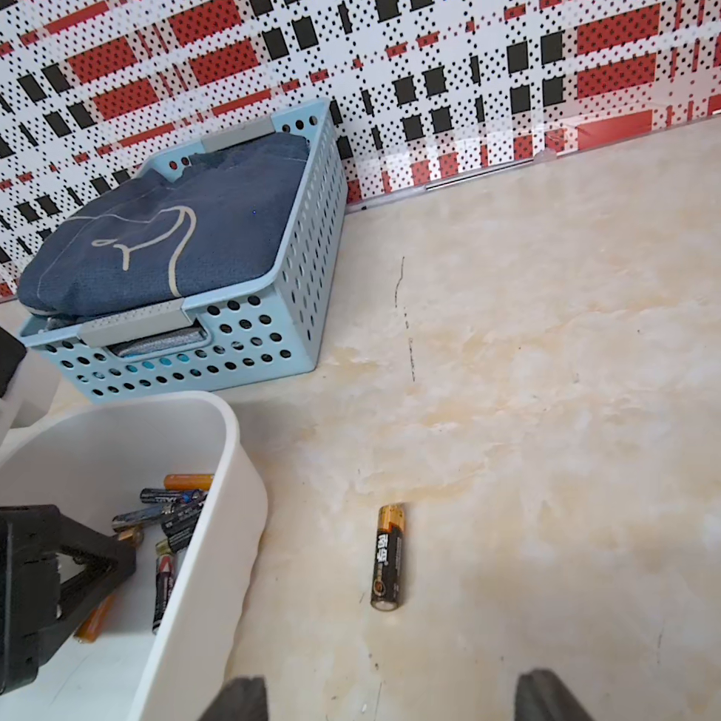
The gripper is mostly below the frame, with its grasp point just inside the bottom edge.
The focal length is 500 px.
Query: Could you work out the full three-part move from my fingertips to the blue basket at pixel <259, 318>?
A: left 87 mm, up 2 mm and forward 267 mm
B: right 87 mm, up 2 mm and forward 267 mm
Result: A
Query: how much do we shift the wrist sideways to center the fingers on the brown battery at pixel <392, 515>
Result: Right 2 mm
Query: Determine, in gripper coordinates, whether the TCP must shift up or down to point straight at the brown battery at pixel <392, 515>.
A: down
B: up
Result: A
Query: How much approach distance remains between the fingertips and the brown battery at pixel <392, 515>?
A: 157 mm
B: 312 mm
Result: A
